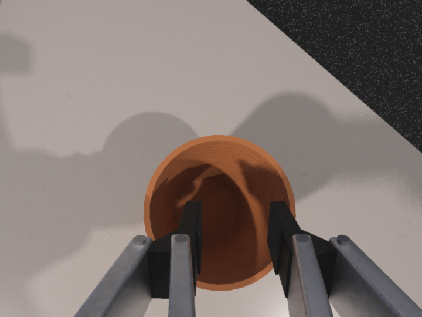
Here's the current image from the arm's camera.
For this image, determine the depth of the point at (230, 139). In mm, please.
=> About 172 millimeters from the camera.
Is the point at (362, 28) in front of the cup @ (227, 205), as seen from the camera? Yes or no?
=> No.
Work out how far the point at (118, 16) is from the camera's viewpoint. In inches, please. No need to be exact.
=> Roughly 11 inches from the viewpoint.
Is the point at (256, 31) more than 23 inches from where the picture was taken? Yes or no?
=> No.
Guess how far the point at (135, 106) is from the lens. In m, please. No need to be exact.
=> It's about 0.26 meters away.
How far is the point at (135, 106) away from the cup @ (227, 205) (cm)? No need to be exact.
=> Around 11 centimeters, point to point.
